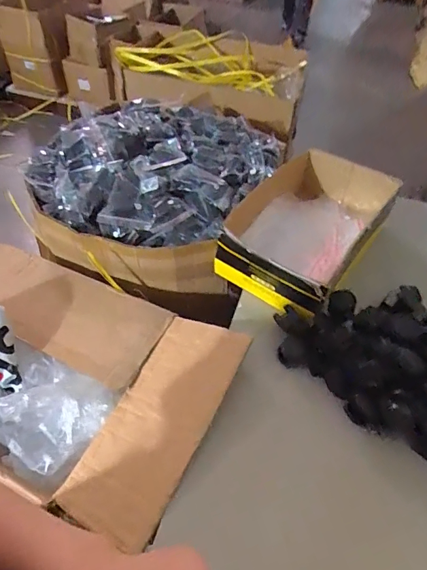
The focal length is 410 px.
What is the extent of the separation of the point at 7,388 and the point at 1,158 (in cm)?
211.9

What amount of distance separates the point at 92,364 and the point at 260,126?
2.550 ft

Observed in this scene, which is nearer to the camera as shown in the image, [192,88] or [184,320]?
[184,320]

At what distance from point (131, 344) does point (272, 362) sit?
0.783 ft

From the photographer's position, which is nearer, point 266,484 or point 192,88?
point 266,484

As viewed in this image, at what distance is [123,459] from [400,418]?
0.375 metres

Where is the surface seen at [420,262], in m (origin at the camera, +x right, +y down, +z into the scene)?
(0.412, -0.044, 0.812)

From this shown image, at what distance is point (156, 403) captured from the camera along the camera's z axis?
59.9 cm

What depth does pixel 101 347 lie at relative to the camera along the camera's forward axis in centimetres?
69.5

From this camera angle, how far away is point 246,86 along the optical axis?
122.3 centimetres

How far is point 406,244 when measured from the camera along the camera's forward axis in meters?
0.819

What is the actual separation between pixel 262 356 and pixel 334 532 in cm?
25.1

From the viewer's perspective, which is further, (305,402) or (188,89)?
(188,89)

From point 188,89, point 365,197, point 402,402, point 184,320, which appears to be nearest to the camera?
point 402,402

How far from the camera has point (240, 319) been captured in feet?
2.305

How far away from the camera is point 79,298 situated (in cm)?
76.4

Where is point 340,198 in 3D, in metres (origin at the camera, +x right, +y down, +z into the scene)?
(0.280, -0.191, 0.901)

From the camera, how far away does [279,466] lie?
56.0 cm

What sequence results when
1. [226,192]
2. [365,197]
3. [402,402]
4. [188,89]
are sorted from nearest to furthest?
1. [402,402]
2. [226,192]
3. [365,197]
4. [188,89]

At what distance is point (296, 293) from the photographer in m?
0.662

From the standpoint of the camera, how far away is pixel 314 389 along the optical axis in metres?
0.616

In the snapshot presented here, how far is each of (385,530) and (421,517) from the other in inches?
1.92

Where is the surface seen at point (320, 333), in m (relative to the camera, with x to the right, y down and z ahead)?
(0.168, 0.076, 0.641)
